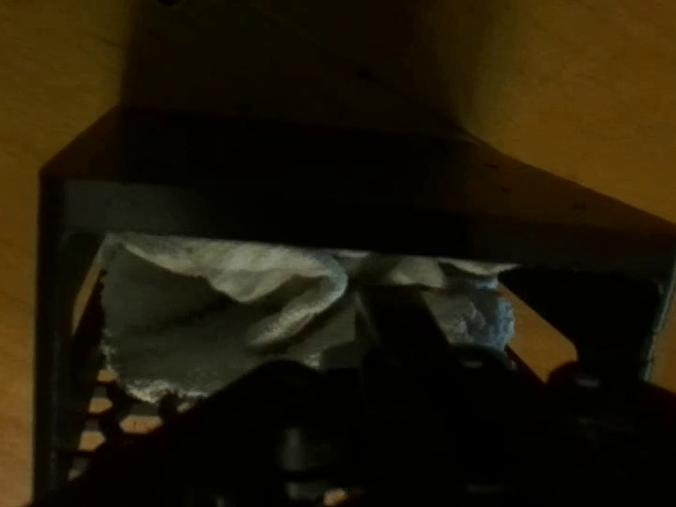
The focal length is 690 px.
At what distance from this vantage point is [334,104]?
265 millimetres

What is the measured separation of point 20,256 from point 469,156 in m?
0.174

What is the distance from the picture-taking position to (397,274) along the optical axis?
19.4 centimetres

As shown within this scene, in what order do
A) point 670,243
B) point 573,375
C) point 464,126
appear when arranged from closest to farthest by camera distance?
point 573,375
point 670,243
point 464,126

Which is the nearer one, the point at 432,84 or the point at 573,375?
the point at 573,375

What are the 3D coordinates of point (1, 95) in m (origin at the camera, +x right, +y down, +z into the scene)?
(-0.123, -0.058, 0.241)

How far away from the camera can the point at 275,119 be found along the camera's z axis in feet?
0.860

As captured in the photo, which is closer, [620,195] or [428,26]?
[428,26]

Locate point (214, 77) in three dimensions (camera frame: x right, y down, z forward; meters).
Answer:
(-0.046, -0.066, 0.253)

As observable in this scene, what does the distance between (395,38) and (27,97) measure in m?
0.138

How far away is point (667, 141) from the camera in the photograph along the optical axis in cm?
29.4

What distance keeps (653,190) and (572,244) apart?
16.2 centimetres

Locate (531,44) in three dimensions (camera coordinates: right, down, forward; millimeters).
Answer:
(73, -80, 272)

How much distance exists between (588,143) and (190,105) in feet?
0.522

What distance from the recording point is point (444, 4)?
261 millimetres

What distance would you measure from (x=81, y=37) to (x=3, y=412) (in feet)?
0.517

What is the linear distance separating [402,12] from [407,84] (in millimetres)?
26

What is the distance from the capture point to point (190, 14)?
245 mm

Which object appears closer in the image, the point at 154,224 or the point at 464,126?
the point at 154,224

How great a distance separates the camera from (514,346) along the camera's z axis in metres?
0.312

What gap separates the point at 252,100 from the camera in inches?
10.18

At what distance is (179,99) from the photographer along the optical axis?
254 millimetres

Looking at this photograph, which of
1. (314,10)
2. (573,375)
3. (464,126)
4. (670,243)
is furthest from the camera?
(464,126)
